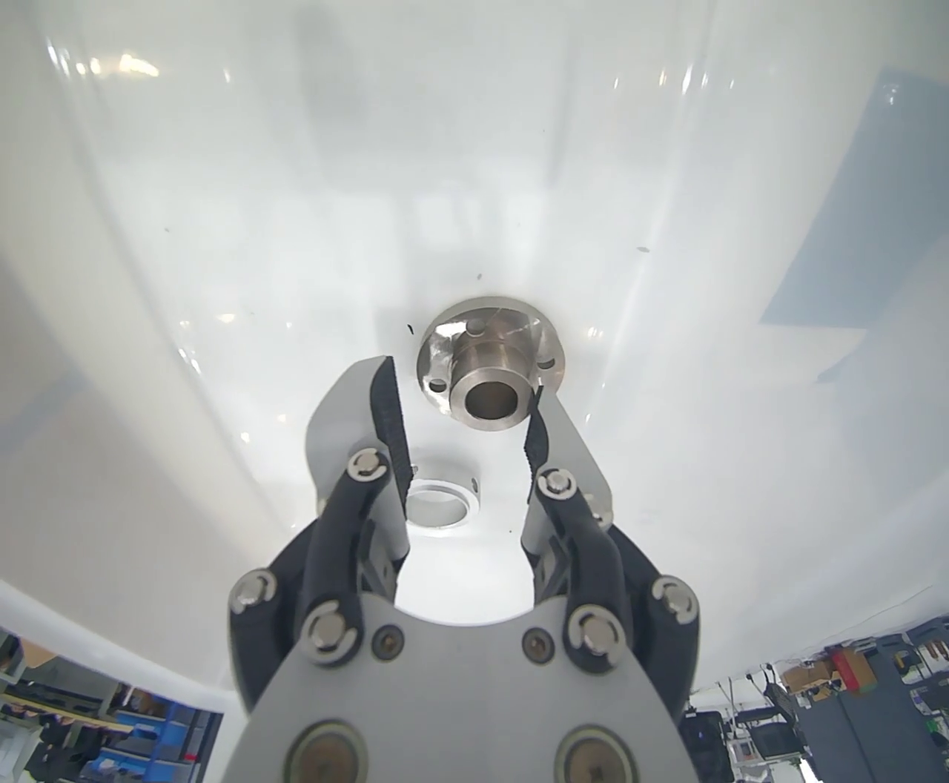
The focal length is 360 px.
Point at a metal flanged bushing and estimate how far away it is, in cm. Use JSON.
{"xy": [485, 354], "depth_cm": 11.7}
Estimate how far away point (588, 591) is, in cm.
6.5
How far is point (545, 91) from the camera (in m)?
0.09
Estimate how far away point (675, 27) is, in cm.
7.8
